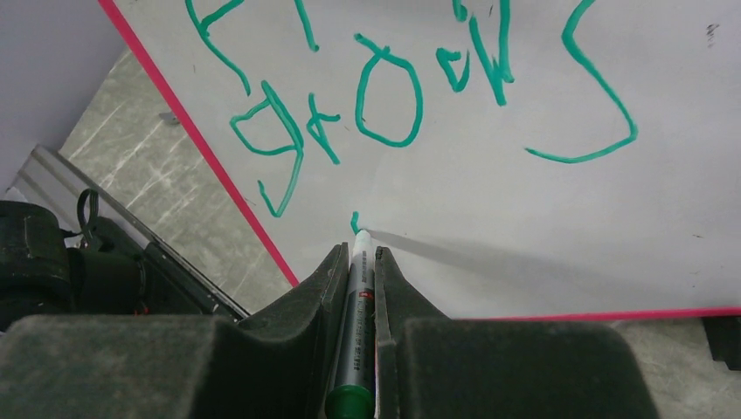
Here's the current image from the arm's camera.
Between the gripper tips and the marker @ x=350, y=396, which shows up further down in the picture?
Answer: The marker @ x=350, y=396
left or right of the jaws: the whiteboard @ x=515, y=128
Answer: Right
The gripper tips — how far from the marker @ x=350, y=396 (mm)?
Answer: Around 75 millimeters
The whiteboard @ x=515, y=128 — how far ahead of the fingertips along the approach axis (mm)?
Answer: Around 39 millimeters
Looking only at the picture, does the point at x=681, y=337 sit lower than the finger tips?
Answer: Yes
